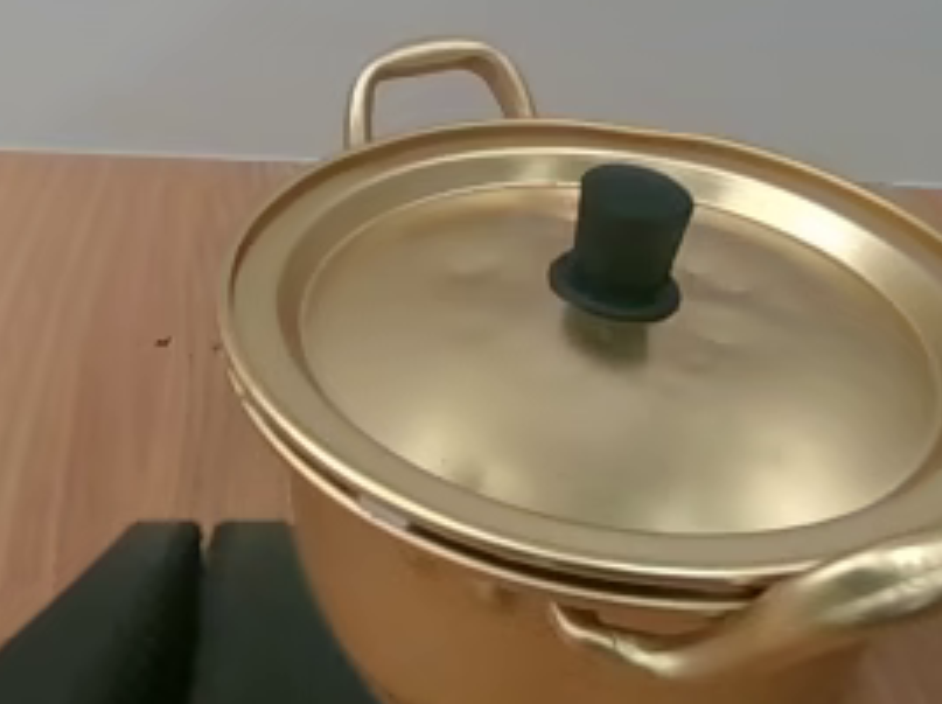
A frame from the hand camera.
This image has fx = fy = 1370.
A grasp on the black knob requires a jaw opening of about 2.0 centimetres.
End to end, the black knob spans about 3.1 centimetres.
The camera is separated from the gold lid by 26.7 centimetres.
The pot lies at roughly 25.4 centimetres from the camera.
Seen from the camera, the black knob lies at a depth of 27.0 centimetres.
